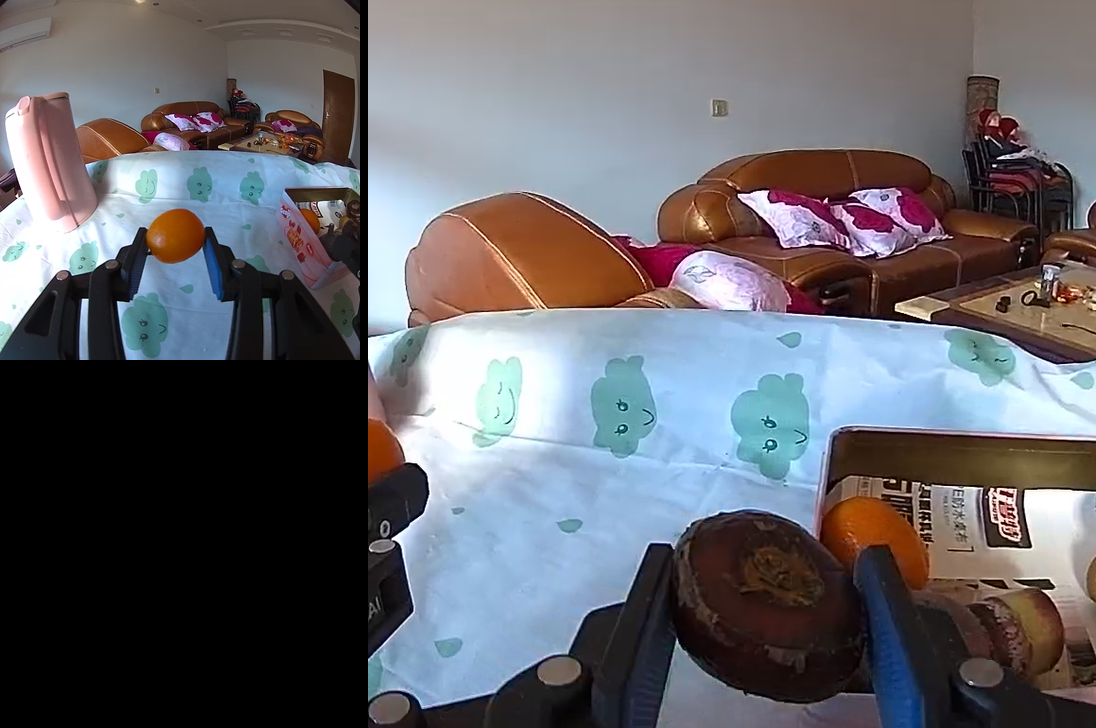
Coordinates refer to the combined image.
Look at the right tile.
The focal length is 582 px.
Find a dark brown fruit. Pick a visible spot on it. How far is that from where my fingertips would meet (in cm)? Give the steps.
Where the fingertips would meet: at (768, 571), depth: about 12.9 cm
Dark brown fruit: at (770, 616), depth: about 9.6 cm
Forward = object depth - fingertip depth = 9.6 - 12.9 = -3.3 cm
Right of the fingertips: about 0.0 cm
Down from the fingertips: about -0.1 cm
Total distance = sqrt(forward^2 + right^2 + down^2) = sqrt((-3.3)^2 + 0.0^2 + (-0.1)^2) = 3.3 cm
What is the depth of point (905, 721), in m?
0.072
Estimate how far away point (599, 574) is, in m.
0.244
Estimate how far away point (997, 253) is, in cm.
299.6
